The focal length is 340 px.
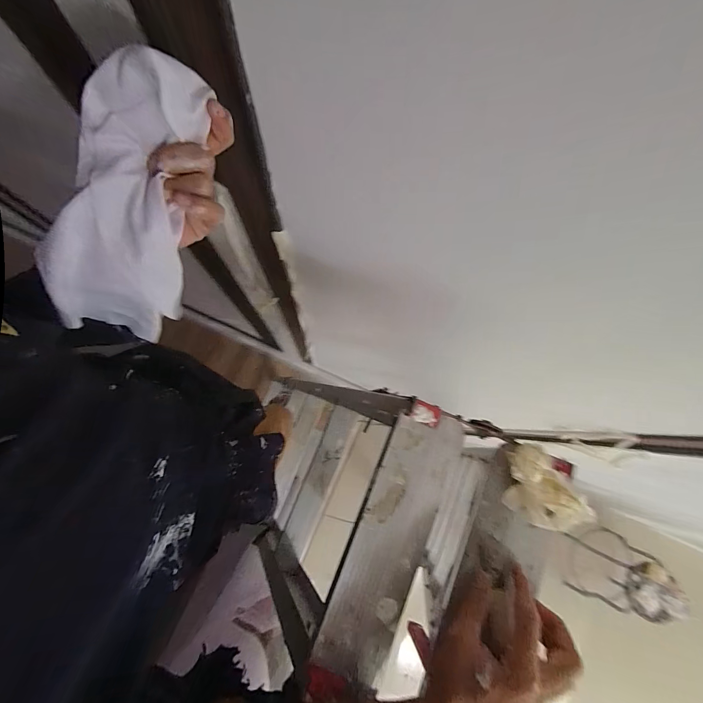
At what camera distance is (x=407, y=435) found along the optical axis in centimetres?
37.2

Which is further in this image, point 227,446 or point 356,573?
point 227,446

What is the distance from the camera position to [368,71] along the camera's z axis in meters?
0.357

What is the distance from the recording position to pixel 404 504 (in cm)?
36.2

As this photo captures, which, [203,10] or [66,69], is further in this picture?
[66,69]

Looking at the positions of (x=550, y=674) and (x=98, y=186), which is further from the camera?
(x=550, y=674)

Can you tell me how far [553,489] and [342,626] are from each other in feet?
0.824

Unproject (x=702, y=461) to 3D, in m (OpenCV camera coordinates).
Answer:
(0.729, 0.229, 0.699)

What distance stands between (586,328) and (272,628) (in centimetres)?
83.9

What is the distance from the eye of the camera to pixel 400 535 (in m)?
0.357

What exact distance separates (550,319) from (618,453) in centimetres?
48.4

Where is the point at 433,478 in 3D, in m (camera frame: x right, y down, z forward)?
(0.091, 0.140, 0.372)

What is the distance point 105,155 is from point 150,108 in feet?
0.157

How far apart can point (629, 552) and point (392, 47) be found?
2469 mm

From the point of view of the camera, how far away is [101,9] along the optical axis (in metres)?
0.315

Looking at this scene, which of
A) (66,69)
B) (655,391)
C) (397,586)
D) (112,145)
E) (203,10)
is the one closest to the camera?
(112,145)

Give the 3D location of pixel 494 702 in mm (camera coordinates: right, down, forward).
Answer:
(116, 283, 272)

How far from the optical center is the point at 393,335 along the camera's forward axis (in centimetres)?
82.5

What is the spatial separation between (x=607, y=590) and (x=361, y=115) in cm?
261.1

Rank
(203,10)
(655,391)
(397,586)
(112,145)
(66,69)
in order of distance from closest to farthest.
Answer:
1. (112,145)
2. (203,10)
3. (397,586)
4. (66,69)
5. (655,391)

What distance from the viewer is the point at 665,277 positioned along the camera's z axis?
0.502m

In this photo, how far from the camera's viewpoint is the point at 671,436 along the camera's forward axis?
64.5 centimetres

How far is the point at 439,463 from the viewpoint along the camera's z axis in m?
0.376
